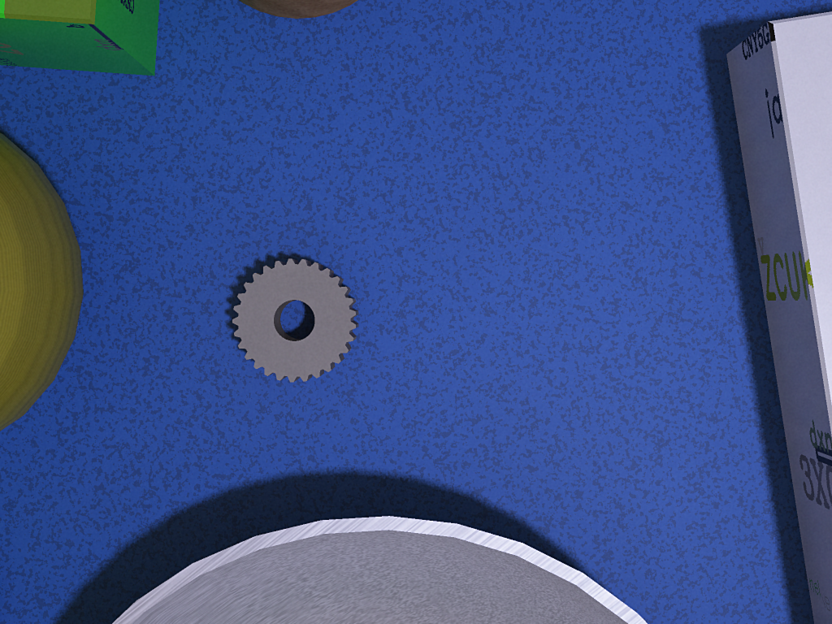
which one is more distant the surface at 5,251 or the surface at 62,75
the surface at 62,75
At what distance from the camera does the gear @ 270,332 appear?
11.3 inches
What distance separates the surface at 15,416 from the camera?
10.3 inches
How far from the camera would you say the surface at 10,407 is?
10.1 inches
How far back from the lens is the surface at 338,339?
11.3 inches
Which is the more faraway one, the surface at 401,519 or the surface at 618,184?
the surface at 618,184
